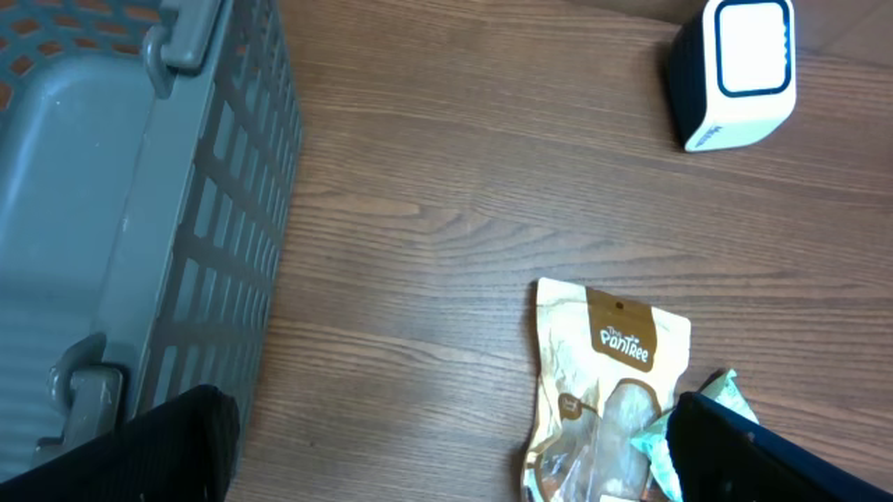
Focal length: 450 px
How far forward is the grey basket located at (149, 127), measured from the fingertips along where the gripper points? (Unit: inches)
3.6
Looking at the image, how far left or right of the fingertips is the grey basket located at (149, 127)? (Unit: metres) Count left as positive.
0.105
